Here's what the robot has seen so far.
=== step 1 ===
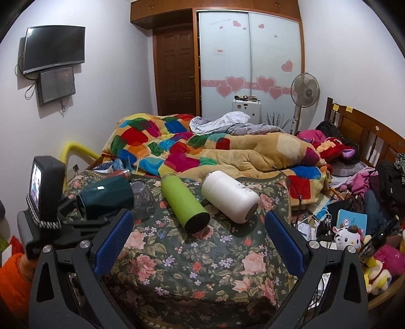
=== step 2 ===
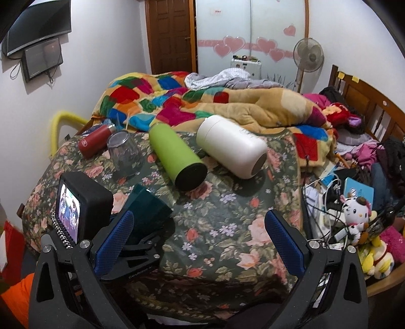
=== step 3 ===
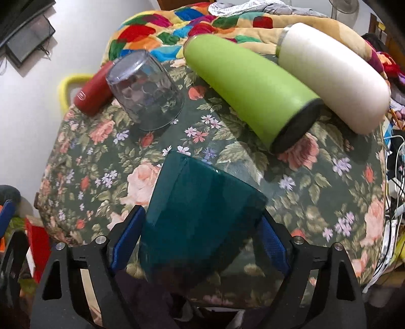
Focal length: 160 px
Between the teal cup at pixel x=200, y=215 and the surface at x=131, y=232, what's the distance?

~43 millimetres

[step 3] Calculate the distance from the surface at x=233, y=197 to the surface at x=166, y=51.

Straight line: 514 millimetres.

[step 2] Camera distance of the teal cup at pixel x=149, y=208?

202 millimetres from the camera.

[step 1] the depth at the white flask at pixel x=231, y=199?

Maybe 323 millimetres.

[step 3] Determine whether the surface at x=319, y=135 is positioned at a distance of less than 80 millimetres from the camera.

no

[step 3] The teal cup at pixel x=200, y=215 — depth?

The depth is 83 millimetres.

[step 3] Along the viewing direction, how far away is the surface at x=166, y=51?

Estimated at 398 millimetres.

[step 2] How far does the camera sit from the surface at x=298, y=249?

Its depth is about 68 millimetres.

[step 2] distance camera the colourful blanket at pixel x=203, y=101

Maybe 731 millimetres.

